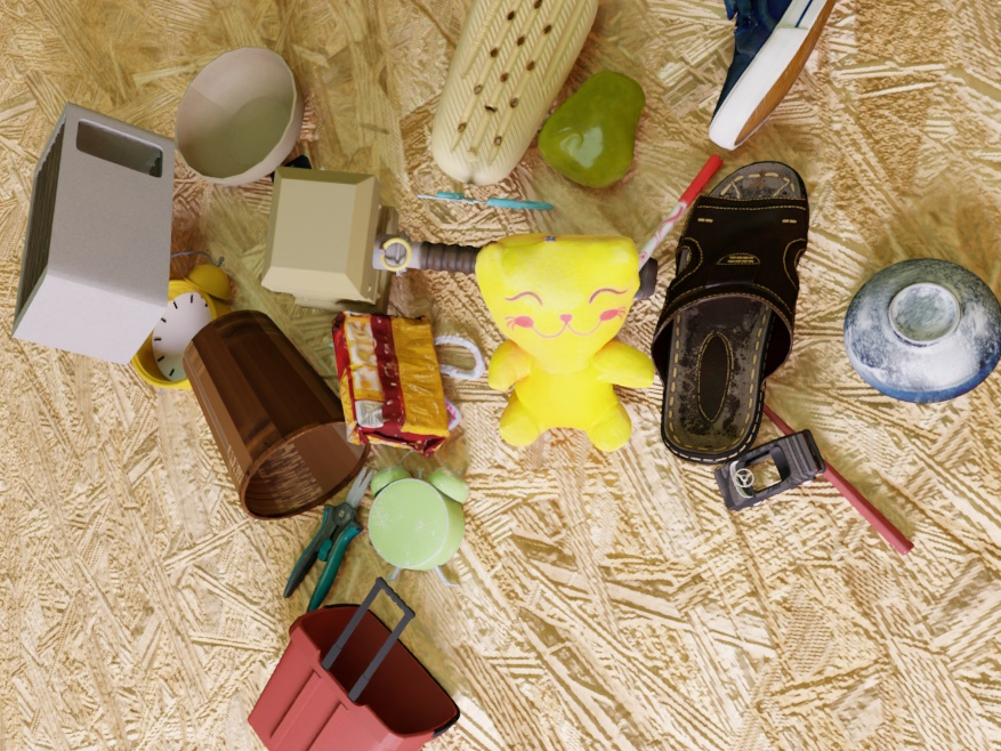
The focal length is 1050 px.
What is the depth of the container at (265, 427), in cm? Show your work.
Edge pixels: (210, 322), (319, 505)
True span ≈ 20.2 cm
Span in the image = √((319 - 210)² + (505 - 322)²) = 213 px
Distance from the camera = focal length × true span / span in the image = 1050 × 20.2 / 213 = 99.6 cm
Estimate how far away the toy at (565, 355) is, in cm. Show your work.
Edge pixels: (604, 235), (604, 451)
True span ≈ 17.6 cm
Span in the image = 451 - 235 = 216 px
Distance from the camera = focal length × true span / span in the image = 1050 × 17.6 / 216 = 85.6 cm
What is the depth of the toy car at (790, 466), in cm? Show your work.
Edge pixels: (720, 491), (819, 449)
True span ≈ 8.3 cm
Span in the image = √((819 - 720)² + (491 - 449)²) = 108 px
Distance from the camera = focal length × true span / span in the image = 1050 × 8.3 / 108 = 80.7 cm
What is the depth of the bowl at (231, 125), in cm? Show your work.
Edge pixels: (239, 47), (238, 185)
True span ≈ 14.7 cm
Span in the image = √((239 - 238)² + (185 - 47)²) = 138 px
Distance from the camera = focal length × true span / span in the image = 1050 × 14.7 / 138 = 111.8 cm
